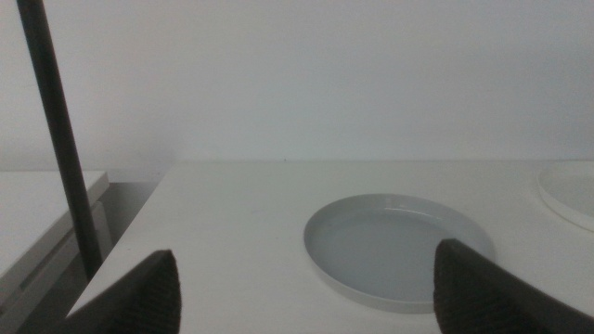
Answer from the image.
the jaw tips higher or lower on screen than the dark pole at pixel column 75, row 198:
lower
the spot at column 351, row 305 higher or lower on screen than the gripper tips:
lower
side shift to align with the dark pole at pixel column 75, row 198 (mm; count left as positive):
224
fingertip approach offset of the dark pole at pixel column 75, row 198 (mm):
283
